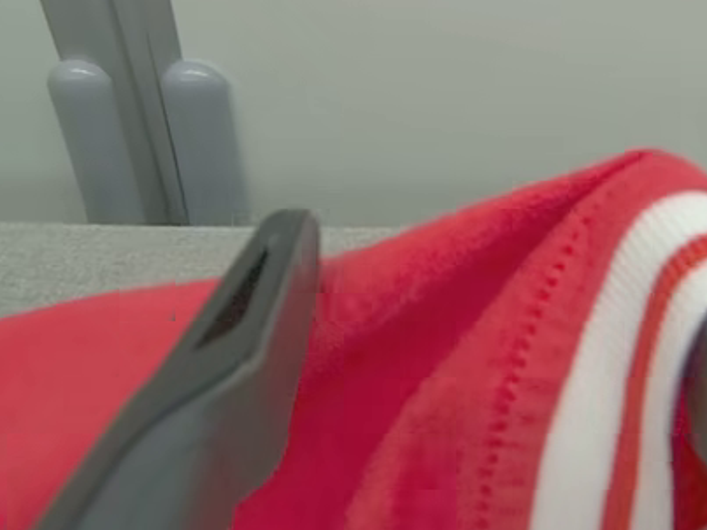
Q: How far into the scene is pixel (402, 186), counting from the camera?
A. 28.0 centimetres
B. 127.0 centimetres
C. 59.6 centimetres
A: C
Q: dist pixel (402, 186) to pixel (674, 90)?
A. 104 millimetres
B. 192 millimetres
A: B
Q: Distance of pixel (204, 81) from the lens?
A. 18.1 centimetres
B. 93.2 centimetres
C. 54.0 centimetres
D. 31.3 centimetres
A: C
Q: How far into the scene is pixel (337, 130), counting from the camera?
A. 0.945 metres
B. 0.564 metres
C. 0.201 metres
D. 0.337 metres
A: B
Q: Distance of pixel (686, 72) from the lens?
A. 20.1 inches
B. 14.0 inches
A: A
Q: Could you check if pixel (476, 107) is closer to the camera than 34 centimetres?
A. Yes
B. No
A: B
